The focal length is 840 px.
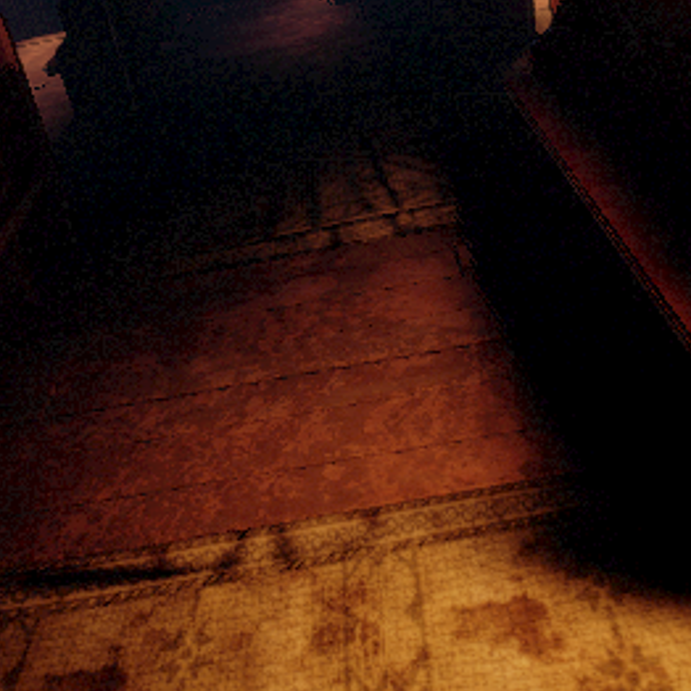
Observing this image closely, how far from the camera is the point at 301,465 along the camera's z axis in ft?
9.81

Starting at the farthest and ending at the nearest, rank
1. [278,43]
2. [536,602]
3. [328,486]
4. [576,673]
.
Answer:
1. [278,43]
2. [328,486]
3. [536,602]
4. [576,673]

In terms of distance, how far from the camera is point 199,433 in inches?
127

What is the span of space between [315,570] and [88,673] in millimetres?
656

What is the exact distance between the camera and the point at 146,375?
11.7 ft

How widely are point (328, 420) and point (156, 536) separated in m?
0.70

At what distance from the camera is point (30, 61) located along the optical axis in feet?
28.1

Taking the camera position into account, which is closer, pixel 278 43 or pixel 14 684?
pixel 14 684

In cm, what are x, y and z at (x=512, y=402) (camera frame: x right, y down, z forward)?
(58, 17, 305)

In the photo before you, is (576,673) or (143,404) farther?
(143,404)

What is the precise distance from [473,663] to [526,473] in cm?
68

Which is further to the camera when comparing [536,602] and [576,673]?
[536,602]

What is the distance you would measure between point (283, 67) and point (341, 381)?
416 centimetres

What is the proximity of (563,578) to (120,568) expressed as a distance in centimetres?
131

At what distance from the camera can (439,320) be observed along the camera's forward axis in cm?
351

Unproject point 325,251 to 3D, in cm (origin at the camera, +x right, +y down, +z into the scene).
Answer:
(-10, -48, 413)

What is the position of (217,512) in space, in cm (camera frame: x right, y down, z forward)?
(-42, 51, 289)

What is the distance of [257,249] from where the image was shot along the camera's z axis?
4.23 m

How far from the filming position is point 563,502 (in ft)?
8.63

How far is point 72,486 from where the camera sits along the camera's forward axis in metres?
3.11

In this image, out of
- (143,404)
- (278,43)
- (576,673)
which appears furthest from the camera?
(278,43)

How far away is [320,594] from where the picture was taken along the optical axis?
2524mm

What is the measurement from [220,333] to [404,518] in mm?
1373
